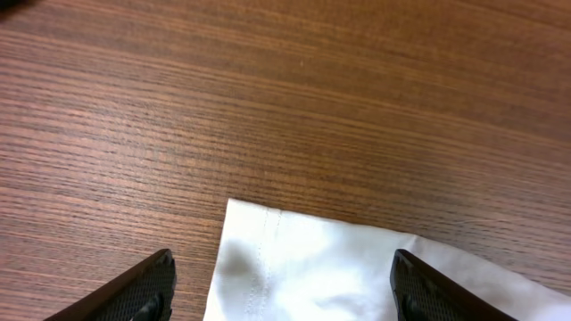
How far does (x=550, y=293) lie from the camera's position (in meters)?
0.152

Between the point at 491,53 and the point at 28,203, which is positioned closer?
the point at 28,203

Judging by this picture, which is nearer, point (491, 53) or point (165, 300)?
point (165, 300)

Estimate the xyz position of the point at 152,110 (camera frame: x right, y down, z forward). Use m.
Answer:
(-0.065, -0.025, 0.141)

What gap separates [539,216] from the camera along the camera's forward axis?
0.512 ft

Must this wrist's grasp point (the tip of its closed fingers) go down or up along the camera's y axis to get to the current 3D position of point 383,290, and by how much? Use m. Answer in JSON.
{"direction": "down", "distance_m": 0.030}

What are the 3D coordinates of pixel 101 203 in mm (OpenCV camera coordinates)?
(-86, 20, 134)

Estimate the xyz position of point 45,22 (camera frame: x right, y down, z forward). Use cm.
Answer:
(-11.8, -6.8, 14.0)

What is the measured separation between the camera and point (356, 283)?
0.142m

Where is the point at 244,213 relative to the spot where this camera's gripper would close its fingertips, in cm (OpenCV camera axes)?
(-1.9, -0.9, 4.5)

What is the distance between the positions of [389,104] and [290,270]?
0.326 feet

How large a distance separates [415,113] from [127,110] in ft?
0.483

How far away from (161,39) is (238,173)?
0.078 m

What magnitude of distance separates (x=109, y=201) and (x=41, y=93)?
62 millimetres

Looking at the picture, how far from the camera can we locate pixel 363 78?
154mm

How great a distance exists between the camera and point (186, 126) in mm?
142

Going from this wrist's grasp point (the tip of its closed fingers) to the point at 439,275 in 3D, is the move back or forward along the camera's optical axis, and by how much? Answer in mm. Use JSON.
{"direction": "back", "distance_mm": 21}

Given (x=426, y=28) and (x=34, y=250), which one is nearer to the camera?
(x=34, y=250)

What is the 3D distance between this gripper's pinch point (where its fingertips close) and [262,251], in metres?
0.046

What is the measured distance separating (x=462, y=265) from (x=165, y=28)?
0.638ft

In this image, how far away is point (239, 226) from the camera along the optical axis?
13.9 centimetres

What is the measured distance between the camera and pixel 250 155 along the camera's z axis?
0.143m

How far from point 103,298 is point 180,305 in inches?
3.14

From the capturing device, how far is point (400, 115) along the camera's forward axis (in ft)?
0.504

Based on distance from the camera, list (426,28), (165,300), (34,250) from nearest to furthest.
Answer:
(165,300)
(34,250)
(426,28)

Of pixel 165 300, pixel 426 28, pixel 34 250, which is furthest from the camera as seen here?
pixel 426 28

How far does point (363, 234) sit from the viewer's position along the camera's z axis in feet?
0.475
